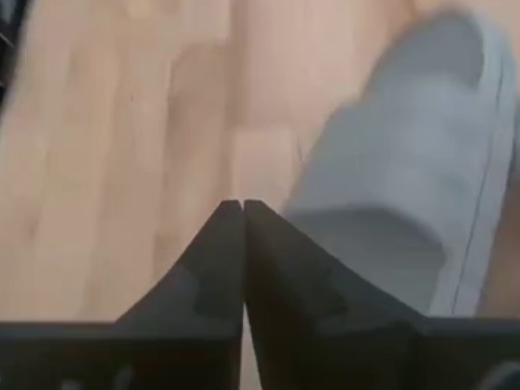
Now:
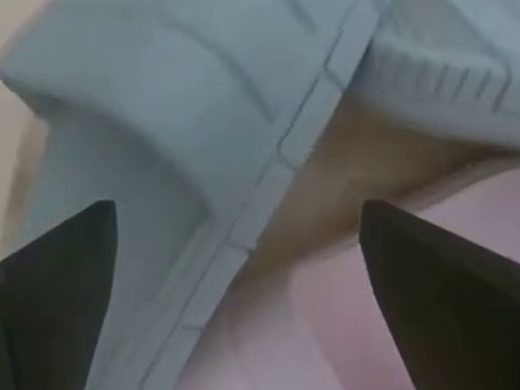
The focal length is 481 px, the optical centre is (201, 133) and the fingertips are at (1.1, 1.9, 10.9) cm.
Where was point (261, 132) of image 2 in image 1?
[463, 203]
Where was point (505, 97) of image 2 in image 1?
out of view
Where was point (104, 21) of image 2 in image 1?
[355, 165]
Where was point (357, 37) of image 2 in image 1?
[504, 141]
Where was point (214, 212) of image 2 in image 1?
[450, 251]
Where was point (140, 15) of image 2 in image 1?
[376, 156]
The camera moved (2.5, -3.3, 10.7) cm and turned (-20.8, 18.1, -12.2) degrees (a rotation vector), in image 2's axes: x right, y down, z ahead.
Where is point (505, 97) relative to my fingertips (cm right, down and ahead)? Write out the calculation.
In image 1: out of view, so can't triangulate
Depth by eye ≈ 13.6 cm
Right of the camera = (x − centre x) × depth ÷ focal length = (505 − 201) × 13.6 ÷ 481 = 8.6 cm
Down from the camera = (y − centre y) × depth ÷ focal length = (97 − 133) × 13.6 ÷ 481 = -1.0 cm
Offset = (right, down, depth) − fingertips = (8.6, -1.0, 13.6) − (1.1, 1.9, 10.9) = (7.5, -2.9, 2.7) cm
Would the fingertips close on that exact spot? no
